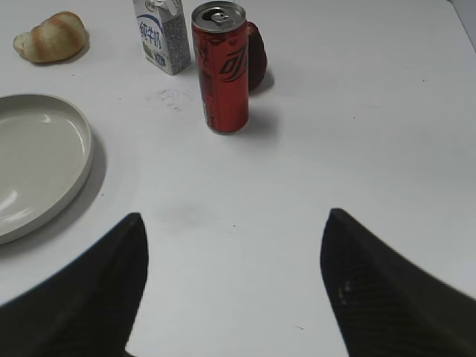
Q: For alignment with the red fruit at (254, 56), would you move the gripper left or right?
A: It's right for the red fruit at (254, 56).
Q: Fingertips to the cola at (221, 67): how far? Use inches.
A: approx 10.7in
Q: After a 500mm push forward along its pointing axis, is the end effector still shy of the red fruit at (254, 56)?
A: no
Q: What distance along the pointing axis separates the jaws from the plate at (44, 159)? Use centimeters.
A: It's 29.1cm.
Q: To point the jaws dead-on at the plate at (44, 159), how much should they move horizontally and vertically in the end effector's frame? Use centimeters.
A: Move the gripper 21.3cm to the left and 9.5cm down.
